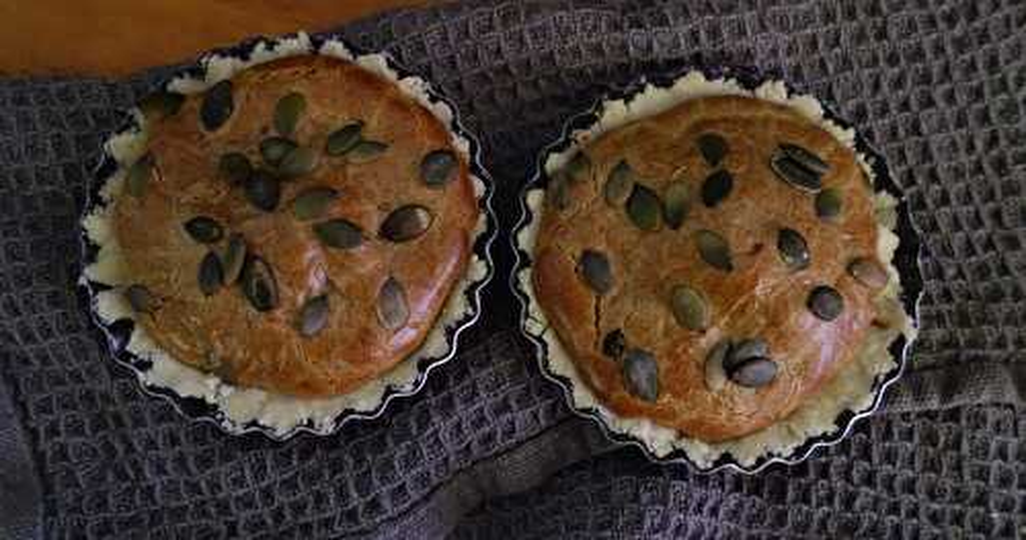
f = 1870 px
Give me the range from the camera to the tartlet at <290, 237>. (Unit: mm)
It's 489 millimeters away.
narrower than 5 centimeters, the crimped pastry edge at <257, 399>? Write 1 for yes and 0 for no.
0
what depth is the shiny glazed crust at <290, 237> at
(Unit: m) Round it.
0.49 meters from the camera.
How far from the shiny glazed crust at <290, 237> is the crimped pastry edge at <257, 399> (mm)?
It comes to 45 millimeters.
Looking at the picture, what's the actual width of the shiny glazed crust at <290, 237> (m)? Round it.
About 0.09 meters.
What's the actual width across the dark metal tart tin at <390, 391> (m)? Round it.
I'd put it at 0.11 meters.
